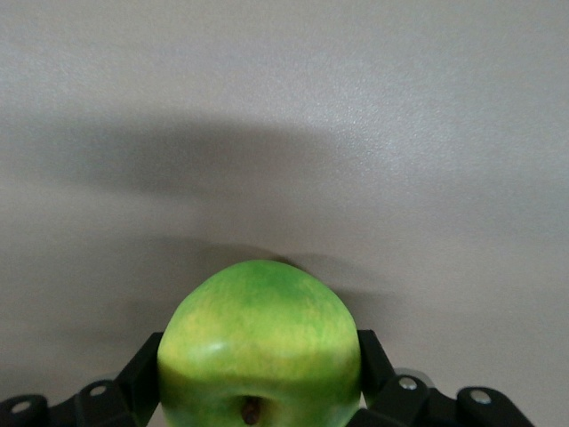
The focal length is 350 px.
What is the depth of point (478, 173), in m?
0.154
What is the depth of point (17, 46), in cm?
14.3
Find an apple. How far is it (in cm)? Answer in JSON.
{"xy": [260, 347], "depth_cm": 11.2}
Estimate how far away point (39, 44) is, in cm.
14.2
